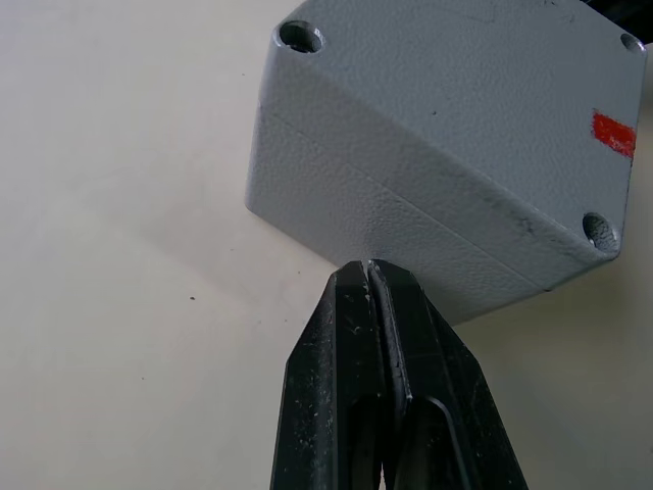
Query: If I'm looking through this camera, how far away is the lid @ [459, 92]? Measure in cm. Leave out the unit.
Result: 7.1
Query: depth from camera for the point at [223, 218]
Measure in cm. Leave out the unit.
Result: 11.0
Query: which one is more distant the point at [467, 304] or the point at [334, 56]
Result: point at [467, 304]
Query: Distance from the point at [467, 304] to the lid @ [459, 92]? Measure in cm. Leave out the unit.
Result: 4.5
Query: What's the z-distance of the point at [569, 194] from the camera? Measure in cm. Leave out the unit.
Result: 6.9
